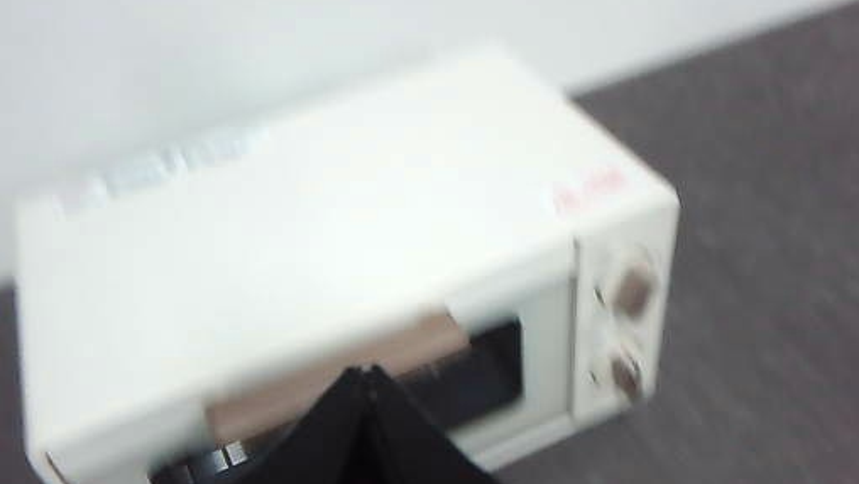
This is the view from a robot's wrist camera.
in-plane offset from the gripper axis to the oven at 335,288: left 2 centimeters, then down 10 centimeters
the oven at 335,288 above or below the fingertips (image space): above
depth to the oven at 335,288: 40 centimeters
